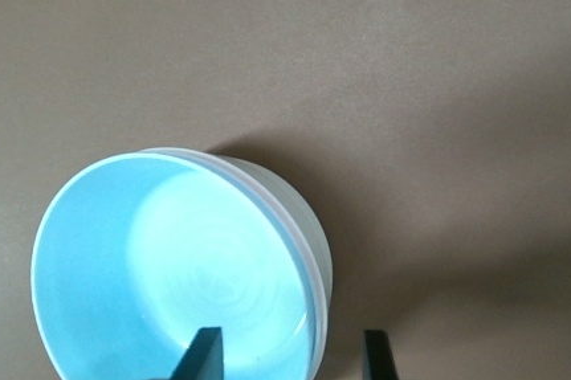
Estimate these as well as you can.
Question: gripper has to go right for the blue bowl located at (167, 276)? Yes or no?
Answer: no

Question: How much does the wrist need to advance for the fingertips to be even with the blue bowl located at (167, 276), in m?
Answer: approximately 0.079 m

